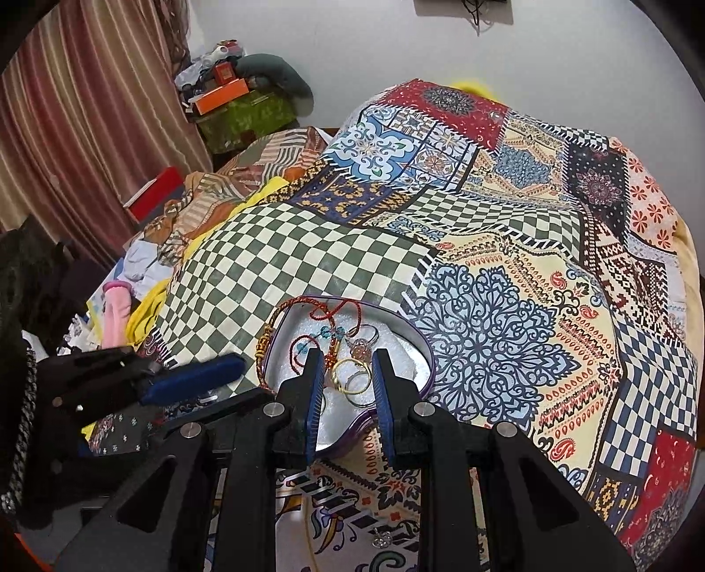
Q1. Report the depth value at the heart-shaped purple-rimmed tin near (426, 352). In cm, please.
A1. Depth: 14.1 centimetres.

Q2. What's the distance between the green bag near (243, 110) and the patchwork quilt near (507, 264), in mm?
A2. They're about 1466 millimetres apart.

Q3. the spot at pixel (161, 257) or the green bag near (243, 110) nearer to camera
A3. Should be the spot at pixel (161, 257).

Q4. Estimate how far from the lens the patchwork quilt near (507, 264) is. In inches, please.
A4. About 7.6 inches.

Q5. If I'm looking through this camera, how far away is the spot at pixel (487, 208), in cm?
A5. It's about 28.4 centimetres away.

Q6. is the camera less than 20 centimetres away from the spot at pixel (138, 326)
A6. no

